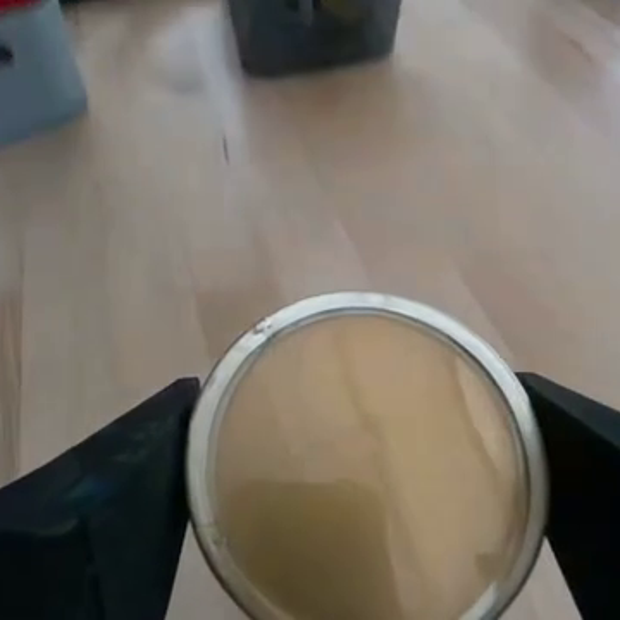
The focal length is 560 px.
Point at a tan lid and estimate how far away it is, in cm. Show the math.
Location: (365, 457)
Endpoints: (190, 456), (541, 456)
Size in the image = 541 − 190 = 351 px
Physical size ≈ 5.7 cm
Depth = focal length × physical size ÷ size in the image = 560 × 5.7 ÷ 351 = 9.1 cm
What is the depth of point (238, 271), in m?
0.321
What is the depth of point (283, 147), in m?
0.389
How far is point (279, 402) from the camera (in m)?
0.092
